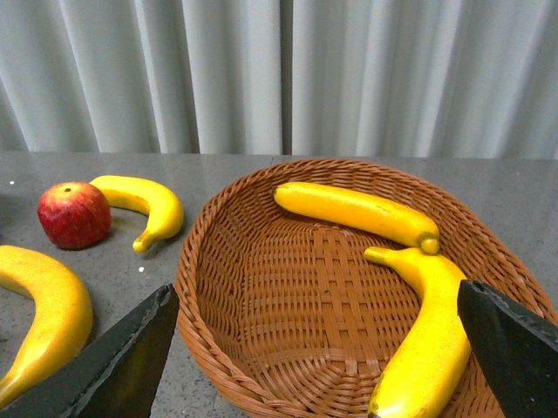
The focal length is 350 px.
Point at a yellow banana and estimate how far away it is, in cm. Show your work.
Position in the image: (378, 215)
Edge pixels: (278, 186), (438, 235)
Span in pixels = √((438 - 278)² + (235 - 186)²) = 167 px
Real span ≈ 17.7 cm
Depth = focal length × real span / span in pixels = 350 × 17.7 / 167 = 37.1 cm
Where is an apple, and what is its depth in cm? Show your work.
Position in the image: (72, 209)
Edge pixels: (60, 184), (90, 244)
Span in pixels = √((90 - 60)² + (244 - 184)²) = 67 px
Real span ≈ 7.4 cm
Depth = focal length × real span / span in pixels = 350 × 7.4 / 67 = 38.7 cm
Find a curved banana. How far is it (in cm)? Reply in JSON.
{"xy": [63, 322], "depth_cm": 24.8}
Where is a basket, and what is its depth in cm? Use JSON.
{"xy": [293, 324], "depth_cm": 27.7}
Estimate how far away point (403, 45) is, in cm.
55.9
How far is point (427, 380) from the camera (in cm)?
19.0
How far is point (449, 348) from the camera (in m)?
0.207
